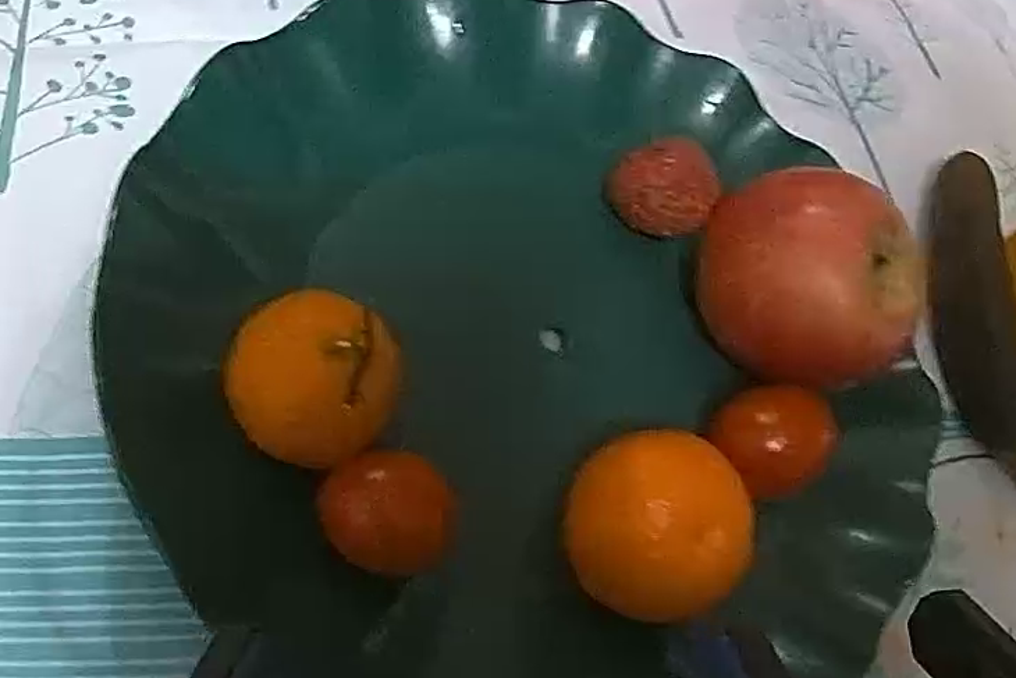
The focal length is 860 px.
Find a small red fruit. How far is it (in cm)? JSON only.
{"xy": [665, 190], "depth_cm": 23.9}
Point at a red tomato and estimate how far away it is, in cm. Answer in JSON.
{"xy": [781, 429], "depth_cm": 21.3}
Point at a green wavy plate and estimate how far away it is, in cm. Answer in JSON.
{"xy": [418, 152], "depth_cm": 24.6}
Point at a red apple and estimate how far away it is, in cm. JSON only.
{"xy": [813, 272], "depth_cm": 20.7}
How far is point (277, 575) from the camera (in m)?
0.181
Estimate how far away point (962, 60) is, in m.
0.386
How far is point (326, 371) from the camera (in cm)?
17.9
